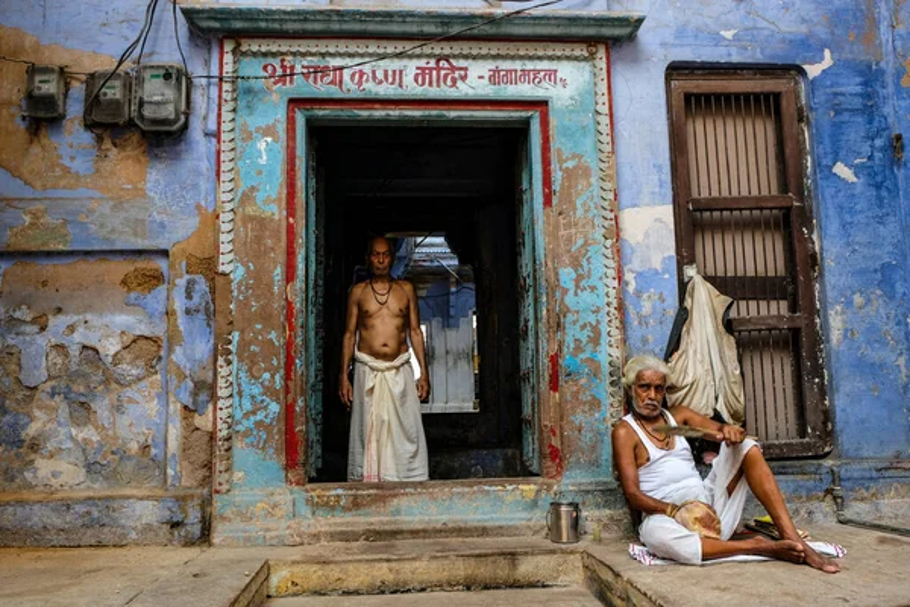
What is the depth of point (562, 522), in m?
4.43
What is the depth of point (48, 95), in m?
4.70
